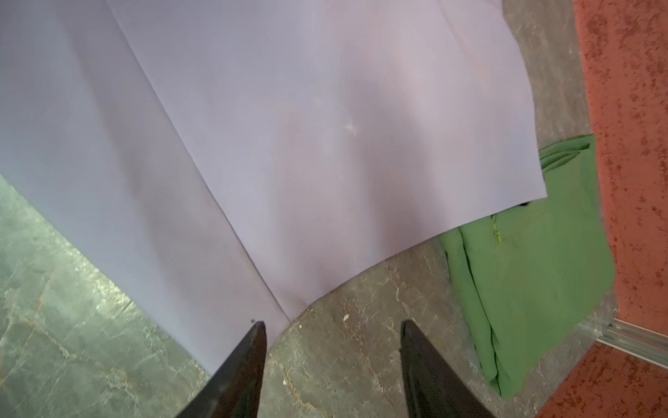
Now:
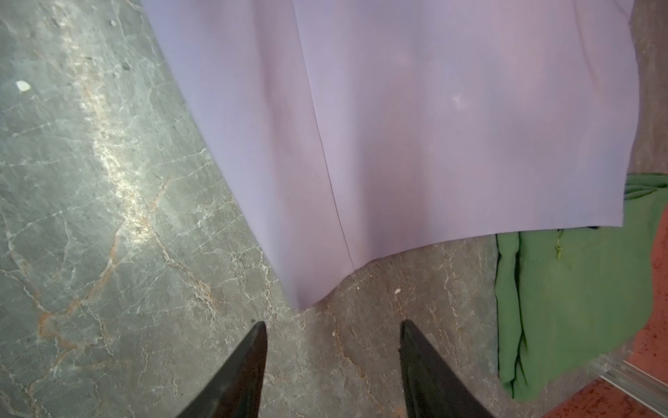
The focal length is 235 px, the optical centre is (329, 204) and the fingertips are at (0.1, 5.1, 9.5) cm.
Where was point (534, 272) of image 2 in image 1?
[481, 261]
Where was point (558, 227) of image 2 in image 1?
[490, 213]
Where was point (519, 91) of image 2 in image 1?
[410, 97]
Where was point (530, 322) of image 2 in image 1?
[492, 313]
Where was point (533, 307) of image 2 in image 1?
[490, 297]
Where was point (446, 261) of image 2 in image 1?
[391, 272]
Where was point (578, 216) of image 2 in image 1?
[502, 197]
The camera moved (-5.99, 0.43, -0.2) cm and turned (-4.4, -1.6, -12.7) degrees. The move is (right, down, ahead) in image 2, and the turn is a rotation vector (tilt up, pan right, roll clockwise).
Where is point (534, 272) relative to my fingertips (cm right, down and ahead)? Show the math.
Match in image 1: (481, 261)
Lens distortion: small
Without the rotation = (481, 261) rotated by (4.4, 1.6, 12.7) degrees = (473, 276)
Disparity in x = 473 - 534 = -61 px
Pixels from centre = 473 - 329 = 144 px
Depth = (focal length * move right - pixels from centre * move ahead) / disparity = (235 * (-5.99) - 144 * (-0.2)) / (-61) = (-1407.65 - (-28.8)) / (-61) = -1378.85 / (-61) = 22.6 cm
Right of the camera: about 19.8 cm
Down from the camera: about 6.1 cm
Offset = (right, down, depth) - fingertips = (19.8, 6.1, 22.6) - (0.1, 5.1, 9.5) = (19.7, 1.0, 13.1) cm
Is that point where the fingertips would close? no
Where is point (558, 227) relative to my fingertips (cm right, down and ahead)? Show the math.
Match in image 1: (490, 213)
Lens distortion: small
Without the rotation = (490, 213) rotated by (4.4, 1.6, 12.7) degrees = (495, 231)
Disparity in x = 495 - 558 = -63 px
Pixels from centre = 495 - 329 = 166 px
Depth = (focal length * move right - pixels from centre * move ahead) / disparity = (235 * (-5.99) - 166 * (-0.2)) / (-63) = (-1407.65 - (-33.2)) / (-63) = -1374.45 / (-63) = 21.8 cm
Right of the camera: about 21.3 cm
Down from the camera: about 2.0 cm
Offset = (right, down, depth) - fingertips = (21.3, 2.0, 21.8) - (0.1, 5.1, 9.5) = (21.2, -3.1, 12.3) cm
Is that point where the fingertips would close? no
